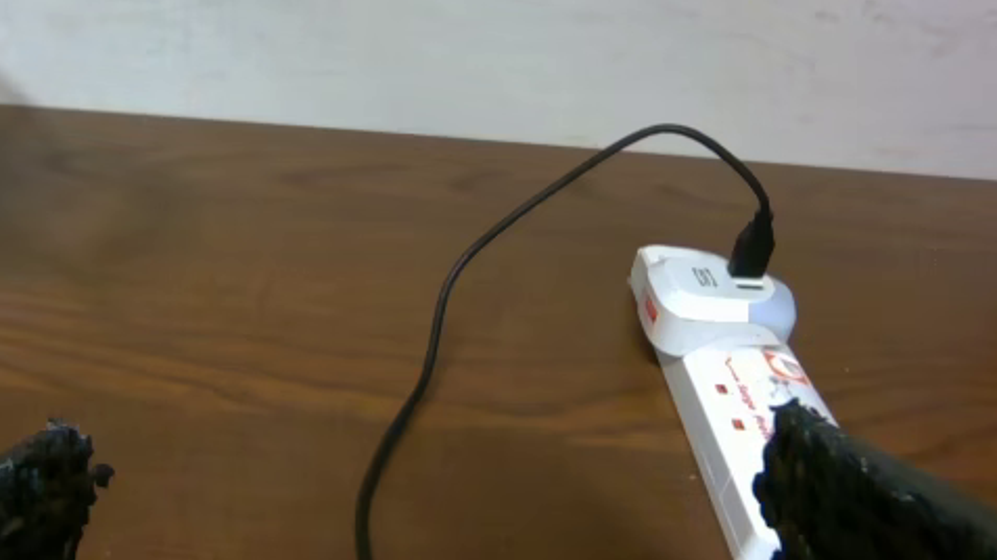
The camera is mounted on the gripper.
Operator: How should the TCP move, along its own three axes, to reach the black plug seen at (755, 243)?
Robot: Right 6.6 inches, down 2.6 inches, forward 8.9 inches
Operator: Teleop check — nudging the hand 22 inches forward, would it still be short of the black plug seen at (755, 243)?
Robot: No
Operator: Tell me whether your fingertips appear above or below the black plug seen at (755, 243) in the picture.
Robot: Below
